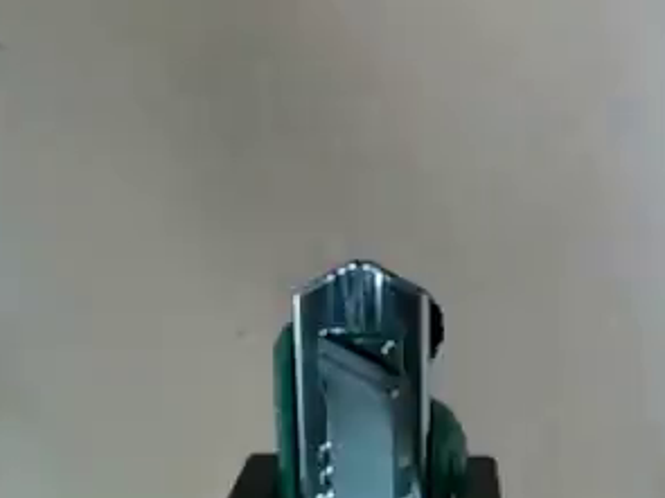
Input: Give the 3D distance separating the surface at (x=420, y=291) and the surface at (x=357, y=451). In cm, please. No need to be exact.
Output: 3 centimeters
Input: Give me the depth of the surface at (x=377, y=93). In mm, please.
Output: 436 millimeters
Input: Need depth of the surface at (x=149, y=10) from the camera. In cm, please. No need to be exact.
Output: 43 centimeters
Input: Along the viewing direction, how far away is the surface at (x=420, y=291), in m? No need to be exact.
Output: 0.14 meters
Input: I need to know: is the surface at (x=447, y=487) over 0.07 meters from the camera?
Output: Yes
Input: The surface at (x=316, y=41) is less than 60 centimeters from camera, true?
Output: Yes
